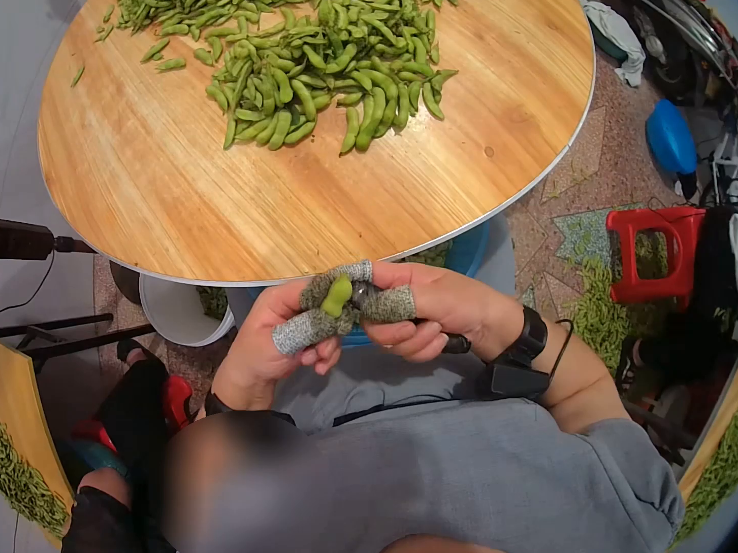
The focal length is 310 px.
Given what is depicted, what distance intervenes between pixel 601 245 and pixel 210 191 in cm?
142.9

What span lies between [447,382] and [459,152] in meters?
0.246

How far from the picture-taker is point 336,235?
12.13 inches

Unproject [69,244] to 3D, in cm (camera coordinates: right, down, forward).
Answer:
(-87.0, -7.7, 58.8)

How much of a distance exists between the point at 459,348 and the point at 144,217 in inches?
14.82

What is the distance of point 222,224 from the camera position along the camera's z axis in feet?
1.002

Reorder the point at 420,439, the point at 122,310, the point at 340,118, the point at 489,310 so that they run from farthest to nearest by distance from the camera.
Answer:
the point at 122,310 → the point at 340,118 → the point at 489,310 → the point at 420,439

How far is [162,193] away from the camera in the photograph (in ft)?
0.997

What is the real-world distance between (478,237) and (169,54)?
0.548 meters

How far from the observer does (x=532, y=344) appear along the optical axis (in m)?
0.253

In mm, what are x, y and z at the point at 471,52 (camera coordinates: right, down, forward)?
(138, -278, 304)

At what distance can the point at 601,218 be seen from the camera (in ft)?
3.540

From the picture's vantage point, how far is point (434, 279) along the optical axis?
0.231 m

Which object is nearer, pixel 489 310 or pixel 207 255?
pixel 489 310

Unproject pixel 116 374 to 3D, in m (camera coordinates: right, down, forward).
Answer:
(-1.260, 0.534, 1.138)

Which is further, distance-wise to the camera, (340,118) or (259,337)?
(340,118)

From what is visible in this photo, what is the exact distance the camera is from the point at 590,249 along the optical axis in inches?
42.82

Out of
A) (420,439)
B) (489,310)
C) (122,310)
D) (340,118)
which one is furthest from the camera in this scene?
(122,310)

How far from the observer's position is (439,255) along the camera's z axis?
21.26 inches

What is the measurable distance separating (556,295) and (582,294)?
141mm

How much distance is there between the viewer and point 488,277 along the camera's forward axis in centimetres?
49.6

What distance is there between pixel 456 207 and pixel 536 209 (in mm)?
973

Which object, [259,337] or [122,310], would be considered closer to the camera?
[259,337]
